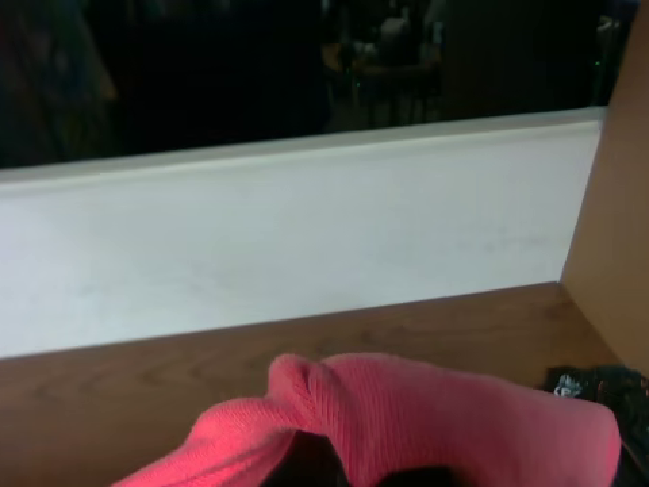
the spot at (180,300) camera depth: 892 millimetres
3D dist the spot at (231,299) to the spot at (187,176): 279 millimetres
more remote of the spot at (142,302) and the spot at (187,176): the spot at (142,302)
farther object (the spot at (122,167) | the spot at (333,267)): the spot at (333,267)
